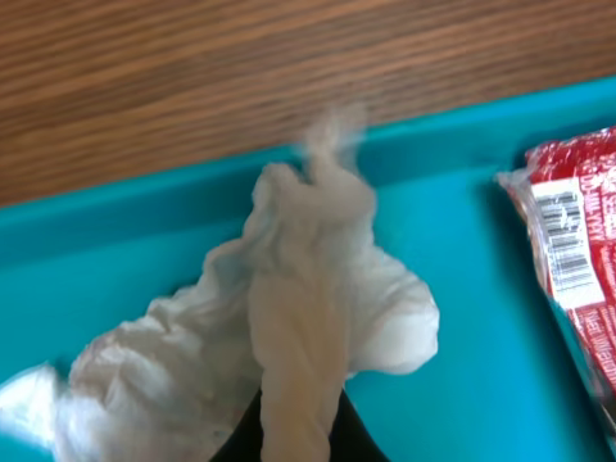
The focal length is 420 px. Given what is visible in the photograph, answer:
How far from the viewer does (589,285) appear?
10.1 cm

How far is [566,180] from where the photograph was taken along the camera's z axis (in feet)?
0.34

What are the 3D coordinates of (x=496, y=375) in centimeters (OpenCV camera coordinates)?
(5.4, 4.1, 11.9)

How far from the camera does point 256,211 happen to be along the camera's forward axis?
10.0 cm

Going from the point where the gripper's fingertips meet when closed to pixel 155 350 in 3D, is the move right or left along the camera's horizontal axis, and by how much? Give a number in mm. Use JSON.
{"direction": "left", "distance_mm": 38}

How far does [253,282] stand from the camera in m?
0.10

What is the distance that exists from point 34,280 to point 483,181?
13.6cm

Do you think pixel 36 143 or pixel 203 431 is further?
pixel 36 143

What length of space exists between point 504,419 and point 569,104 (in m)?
0.09

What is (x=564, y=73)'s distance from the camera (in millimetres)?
126

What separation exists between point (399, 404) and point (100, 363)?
8.5cm

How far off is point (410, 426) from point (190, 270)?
3.06 inches

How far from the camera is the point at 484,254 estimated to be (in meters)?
0.12

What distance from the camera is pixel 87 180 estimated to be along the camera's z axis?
127 millimetres

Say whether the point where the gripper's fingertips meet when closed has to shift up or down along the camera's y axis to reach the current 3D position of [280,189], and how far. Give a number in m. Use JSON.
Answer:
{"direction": "up", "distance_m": 0.044}

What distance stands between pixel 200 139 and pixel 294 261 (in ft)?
0.18

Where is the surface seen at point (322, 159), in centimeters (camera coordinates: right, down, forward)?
(0.4, -1.8, 10.5)

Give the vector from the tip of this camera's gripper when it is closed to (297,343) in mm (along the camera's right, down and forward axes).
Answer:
(0, -9, -3)

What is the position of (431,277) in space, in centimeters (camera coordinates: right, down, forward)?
(3.6, 1.3, 12.1)

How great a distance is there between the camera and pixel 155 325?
0.11 meters

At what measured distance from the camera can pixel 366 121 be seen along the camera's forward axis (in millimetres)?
126

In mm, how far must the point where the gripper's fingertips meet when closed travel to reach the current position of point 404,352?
26

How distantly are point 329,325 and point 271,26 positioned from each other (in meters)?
0.09

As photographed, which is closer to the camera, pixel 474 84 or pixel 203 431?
pixel 203 431
